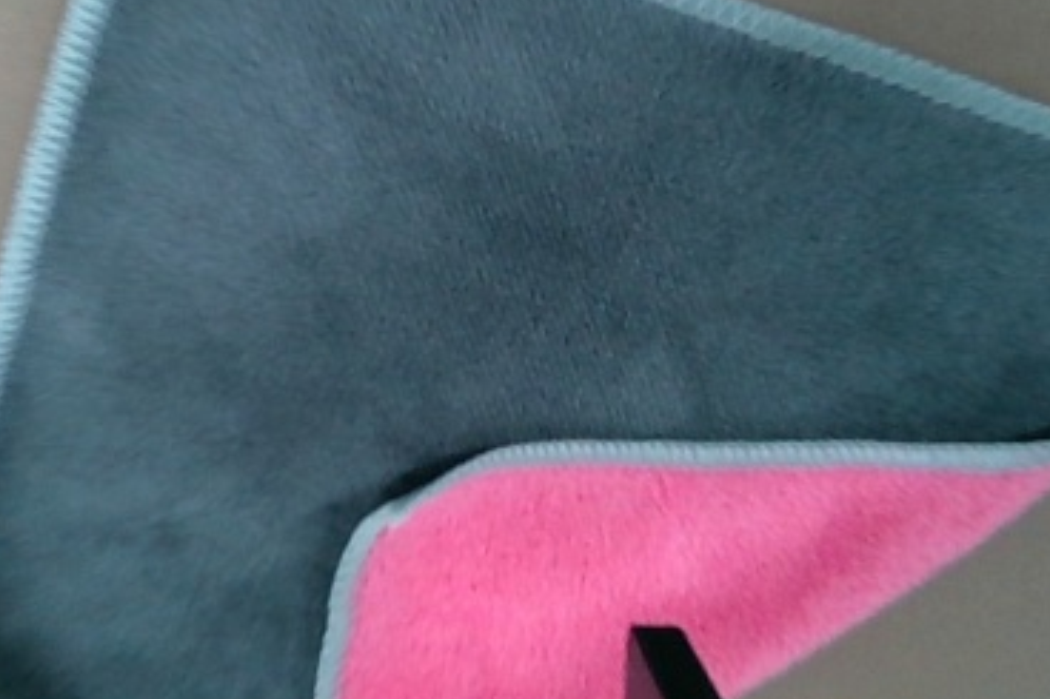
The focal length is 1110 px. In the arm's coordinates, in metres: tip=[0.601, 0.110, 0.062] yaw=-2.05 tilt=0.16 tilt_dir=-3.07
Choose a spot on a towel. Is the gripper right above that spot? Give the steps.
Towel: pixel (486, 298)
Where the gripper would land: (300, 456)
Error right in the picture ≈ 0.038 m
Error up in the picture ≈ 0.032 m
Picture right, in the arm's axes = (cos(yaw), sin(yaw)) = (cos(-2.05), sin(-2.05)) = (-0.461, -0.887)
Picture up, in the arm's axes = (-sin(yaw), cos(yaw)) = (0.887, -0.461)
Move = error right · picture right + error up · picture up = 0.038 · (-0.461, -0.887) + 0.032 · (0.887, -0.461) = (0.011, -0.048) m
Target = tip + move = (0.601, 0.110) + (0.011, -0.048) = (0.612, 0.062) m
Distance to move = √(0.011² + (-0.048)²) = 0.049 m
Lined up (within 0.02 m)? 0.049 ≥ 0.02, so no
